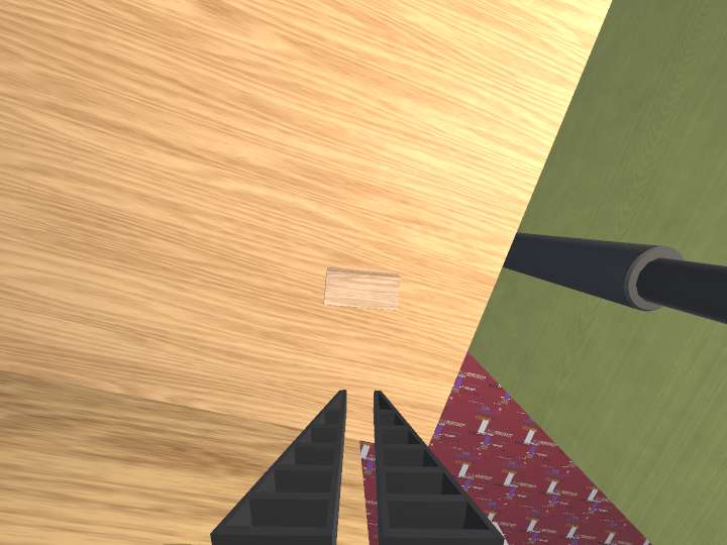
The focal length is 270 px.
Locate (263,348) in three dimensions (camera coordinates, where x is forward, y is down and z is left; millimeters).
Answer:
(350, 99, 130)

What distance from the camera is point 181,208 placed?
12.05 inches

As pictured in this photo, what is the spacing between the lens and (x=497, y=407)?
134.3 centimetres

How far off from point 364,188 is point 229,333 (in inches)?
9.72

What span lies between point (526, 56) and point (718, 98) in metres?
0.453

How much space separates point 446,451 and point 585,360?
1.099m

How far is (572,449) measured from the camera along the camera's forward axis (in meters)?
0.528

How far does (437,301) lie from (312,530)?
0.994ft

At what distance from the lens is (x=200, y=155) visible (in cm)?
29.7

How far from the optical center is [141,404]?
0.668 m

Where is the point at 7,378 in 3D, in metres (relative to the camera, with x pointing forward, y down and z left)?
(0.624, 0.247, 0.825)

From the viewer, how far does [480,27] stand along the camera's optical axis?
0.296 m

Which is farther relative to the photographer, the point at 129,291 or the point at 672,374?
the point at 672,374

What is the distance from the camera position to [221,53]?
0.279 m

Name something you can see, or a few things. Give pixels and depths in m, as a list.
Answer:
- block (361, 289): 0.320 m

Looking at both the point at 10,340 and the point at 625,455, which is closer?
the point at 10,340

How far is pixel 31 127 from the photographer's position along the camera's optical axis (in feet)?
0.910

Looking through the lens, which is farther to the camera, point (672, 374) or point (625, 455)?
point (625, 455)
